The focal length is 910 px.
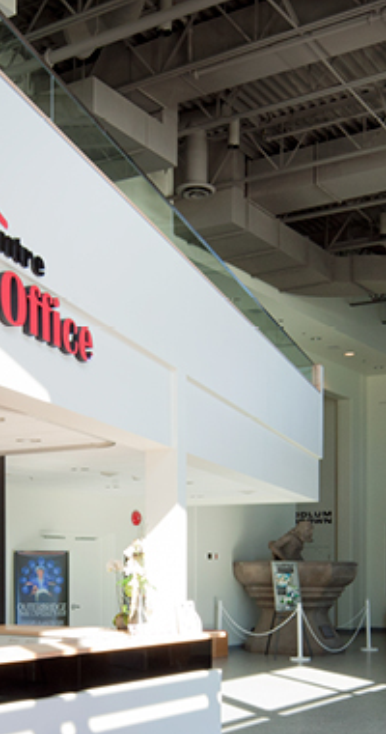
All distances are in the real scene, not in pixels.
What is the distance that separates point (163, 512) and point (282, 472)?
4875 mm

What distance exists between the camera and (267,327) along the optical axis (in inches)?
476

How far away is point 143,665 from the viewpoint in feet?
23.0

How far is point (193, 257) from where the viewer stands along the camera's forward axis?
9045 mm

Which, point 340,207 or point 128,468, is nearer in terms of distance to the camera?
point 128,468

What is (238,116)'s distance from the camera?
38.2ft

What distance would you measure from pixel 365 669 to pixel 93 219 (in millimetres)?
9955

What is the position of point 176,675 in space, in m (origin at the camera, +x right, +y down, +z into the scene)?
(-0.13, 2.55, 7.40)

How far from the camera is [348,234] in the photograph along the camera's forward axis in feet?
56.6

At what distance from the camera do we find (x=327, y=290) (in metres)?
16.9

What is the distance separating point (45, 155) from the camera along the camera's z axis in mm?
5875

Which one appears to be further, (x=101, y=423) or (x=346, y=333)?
(x=346, y=333)

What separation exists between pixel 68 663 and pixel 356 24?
6.81 m

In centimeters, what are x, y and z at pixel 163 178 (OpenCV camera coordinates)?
(-40, -250, 1236)

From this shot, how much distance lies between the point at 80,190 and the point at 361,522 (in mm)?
17231

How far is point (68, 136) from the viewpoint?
625 centimetres

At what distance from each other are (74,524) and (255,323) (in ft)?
16.1

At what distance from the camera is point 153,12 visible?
367 inches

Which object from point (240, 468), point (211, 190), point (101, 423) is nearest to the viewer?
point (101, 423)

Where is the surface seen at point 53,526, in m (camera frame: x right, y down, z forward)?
(-2.14, 2.43, 13.72)

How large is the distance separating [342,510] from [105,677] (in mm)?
15917

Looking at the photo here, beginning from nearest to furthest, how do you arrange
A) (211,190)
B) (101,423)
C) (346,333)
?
(101,423)
(211,190)
(346,333)

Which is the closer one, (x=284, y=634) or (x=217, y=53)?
(x=217, y=53)
